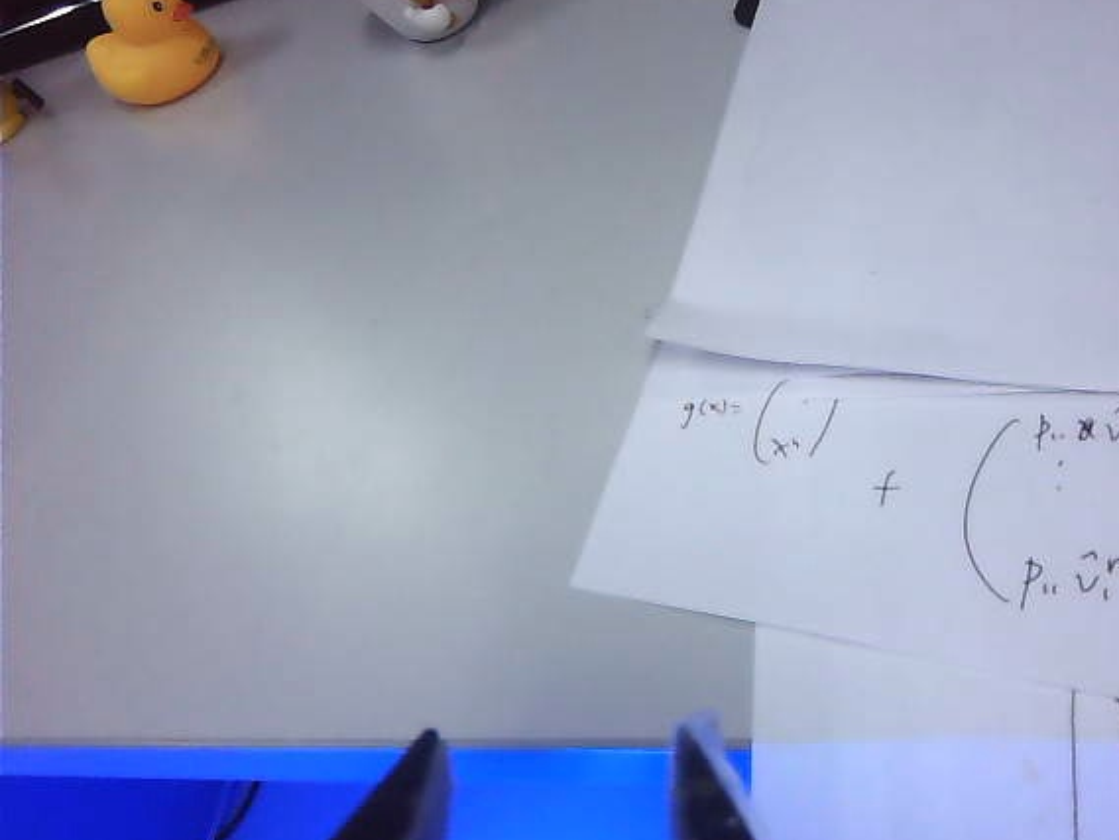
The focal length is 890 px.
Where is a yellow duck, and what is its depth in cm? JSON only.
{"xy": [160, 54], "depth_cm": 35.3}
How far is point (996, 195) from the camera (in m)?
0.219
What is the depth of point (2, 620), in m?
0.219
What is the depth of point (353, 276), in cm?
26.7
